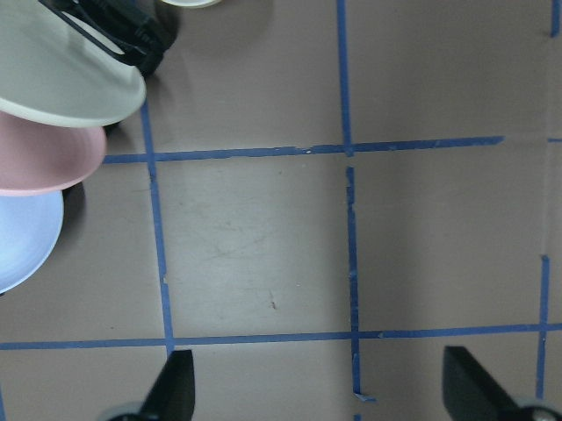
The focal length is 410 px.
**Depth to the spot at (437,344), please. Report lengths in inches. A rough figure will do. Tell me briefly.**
21 in or so.

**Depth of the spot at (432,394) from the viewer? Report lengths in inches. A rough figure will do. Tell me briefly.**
It's about 21 in away.

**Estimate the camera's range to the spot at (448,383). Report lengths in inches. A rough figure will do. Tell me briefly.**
6 in.

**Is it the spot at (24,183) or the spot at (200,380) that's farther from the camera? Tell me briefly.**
The spot at (200,380), by depth.

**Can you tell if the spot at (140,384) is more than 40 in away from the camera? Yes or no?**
No

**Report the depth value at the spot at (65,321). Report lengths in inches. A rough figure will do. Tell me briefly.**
Close to 21 in.

